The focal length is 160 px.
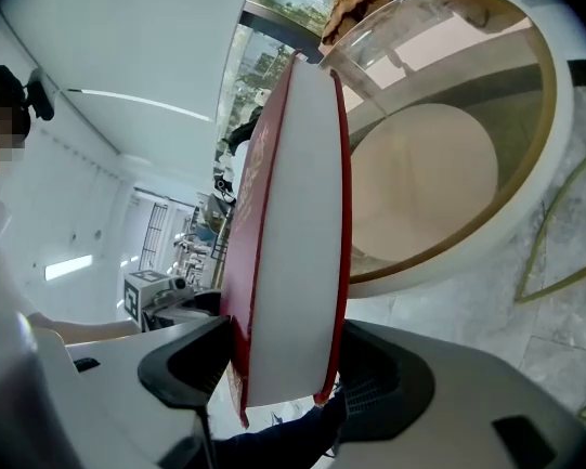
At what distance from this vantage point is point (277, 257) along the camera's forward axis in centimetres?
7.1

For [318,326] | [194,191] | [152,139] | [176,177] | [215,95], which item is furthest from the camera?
[194,191]

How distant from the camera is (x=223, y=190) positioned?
1.941 m

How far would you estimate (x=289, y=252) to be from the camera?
0.236ft

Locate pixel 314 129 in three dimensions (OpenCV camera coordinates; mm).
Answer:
(13, -61, 86)

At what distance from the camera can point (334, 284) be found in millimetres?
73

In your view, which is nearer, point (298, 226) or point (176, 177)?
point (298, 226)

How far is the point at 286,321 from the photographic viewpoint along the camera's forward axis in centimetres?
6.6

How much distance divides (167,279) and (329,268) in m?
0.264

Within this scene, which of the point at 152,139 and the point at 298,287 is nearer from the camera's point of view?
the point at 298,287

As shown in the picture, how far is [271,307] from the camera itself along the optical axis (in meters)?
0.066

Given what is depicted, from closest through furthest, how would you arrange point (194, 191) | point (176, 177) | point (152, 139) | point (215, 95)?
1. point (215, 95)
2. point (152, 139)
3. point (176, 177)
4. point (194, 191)

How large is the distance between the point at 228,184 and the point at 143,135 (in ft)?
3.972

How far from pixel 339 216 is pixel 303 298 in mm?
43

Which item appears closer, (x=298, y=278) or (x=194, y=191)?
(x=298, y=278)

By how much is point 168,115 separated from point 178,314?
1632 millimetres

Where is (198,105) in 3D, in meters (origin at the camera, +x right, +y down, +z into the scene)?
(-0.648, -0.919, 0.871)

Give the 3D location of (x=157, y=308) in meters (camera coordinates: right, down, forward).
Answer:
(-0.188, 0.104, 0.174)

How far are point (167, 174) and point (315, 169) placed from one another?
321.7cm

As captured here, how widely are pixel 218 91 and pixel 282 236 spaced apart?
1189 millimetres

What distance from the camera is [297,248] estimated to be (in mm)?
73

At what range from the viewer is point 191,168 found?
212.9 cm

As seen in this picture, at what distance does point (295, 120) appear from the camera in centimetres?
8.5
